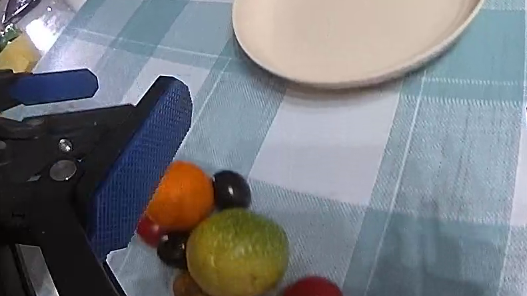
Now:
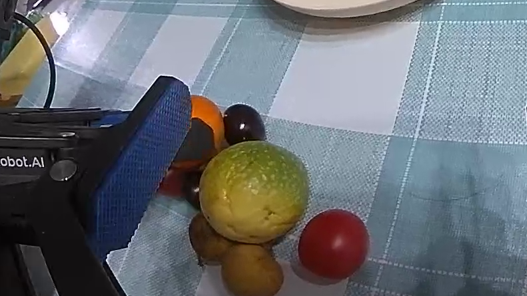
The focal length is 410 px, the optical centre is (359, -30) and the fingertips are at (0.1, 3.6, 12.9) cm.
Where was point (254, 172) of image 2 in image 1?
[240, 242]
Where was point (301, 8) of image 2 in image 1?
[283, 75]
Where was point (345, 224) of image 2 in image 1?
[323, 289]
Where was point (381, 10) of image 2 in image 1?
[362, 84]
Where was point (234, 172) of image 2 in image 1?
[221, 241]
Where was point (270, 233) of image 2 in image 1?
[254, 294]
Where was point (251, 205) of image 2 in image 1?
[237, 272]
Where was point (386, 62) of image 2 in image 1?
[365, 135]
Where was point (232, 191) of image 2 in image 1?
[220, 259]
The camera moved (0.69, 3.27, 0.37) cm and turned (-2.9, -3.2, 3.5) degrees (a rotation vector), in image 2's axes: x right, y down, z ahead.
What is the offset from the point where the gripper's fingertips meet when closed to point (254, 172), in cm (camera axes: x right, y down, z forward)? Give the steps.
Match in image 1: (240, 242)
Lens distortion: too large to triangulate
Depth ≈ 15.7 cm
Right of the camera ≈ -4.5 cm
Down from the camera ≈ 8.7 cm
Offset = (right, down, depth) − fingertips = (-4.5, 8.7, 15.7) − (0.1, 3.6, 12.9) = (-4.6, 5.1, 2.8) cm
Between the fingers? no
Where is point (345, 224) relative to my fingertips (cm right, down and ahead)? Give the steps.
Match in image 1: (323, 289)
Lens distortion: too large to triangulate
Depth ≈ 15.2 cm
Right of the camera ≈ -0.6 cm
Down from the camera ≈ 10.9 cm
Offset = (right, down, depth) − fingertips = (-0.6, 10.9, 15.2) − (0.1, 3.6, 12.9) = (-0.7, 7.3, 2.3) cm
Between the fingers? no
